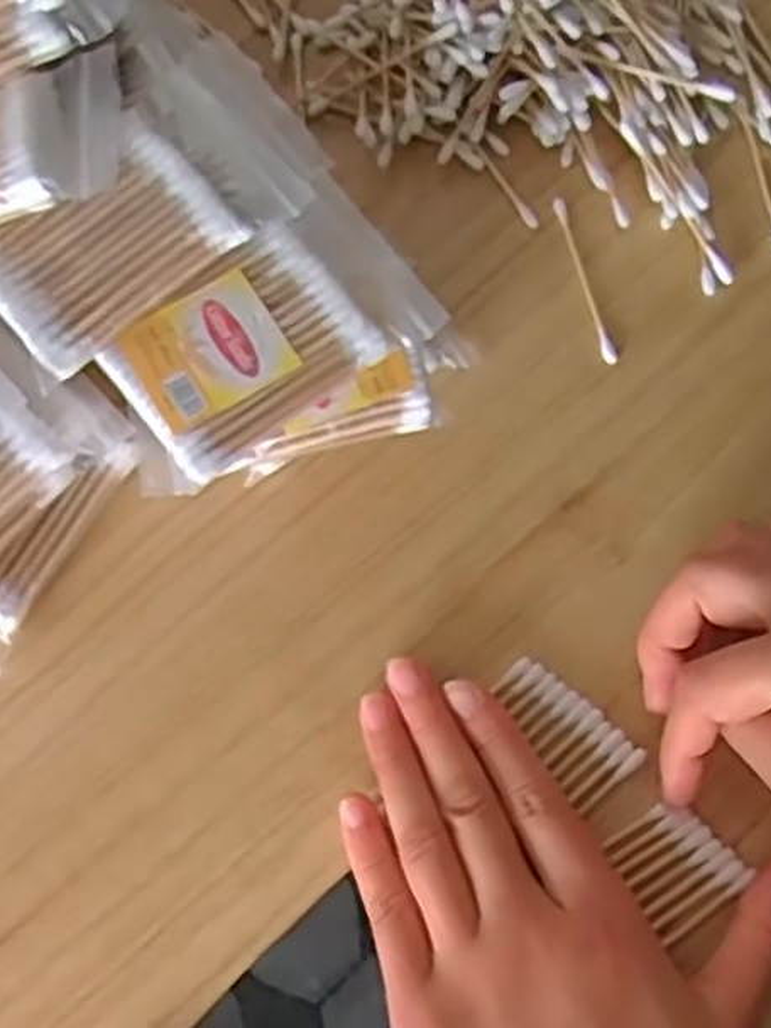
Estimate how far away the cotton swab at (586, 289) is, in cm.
38.6
